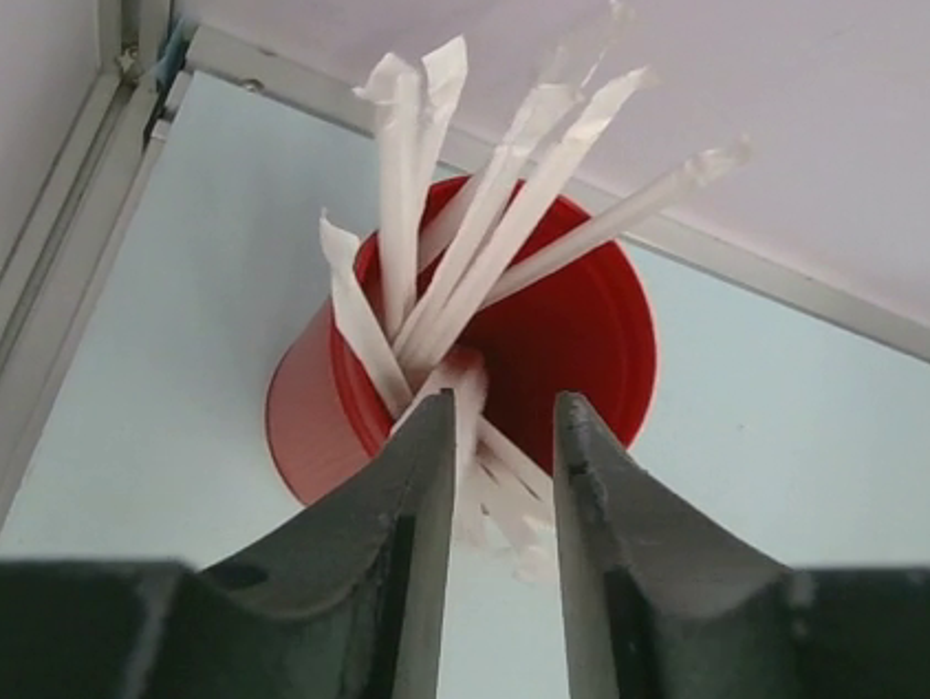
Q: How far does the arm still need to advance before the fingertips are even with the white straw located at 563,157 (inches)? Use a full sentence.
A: Counting only the direction the gripper points, the white straw located at 563,157 is ahead of the jaw tips by 4.4 inches.
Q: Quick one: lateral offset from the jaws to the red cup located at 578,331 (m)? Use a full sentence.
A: Measured left/right from the fingertips, the red cup located at 578,331 sits 0.028 metres right.
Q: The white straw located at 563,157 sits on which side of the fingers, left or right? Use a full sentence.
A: The white straw located at 563,157 lies to the gripper's right.
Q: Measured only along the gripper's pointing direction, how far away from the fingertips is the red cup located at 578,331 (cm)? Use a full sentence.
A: The along-axis distance from the fingertips to the red cup located at 578,331 works out to 11.7 centimetres.
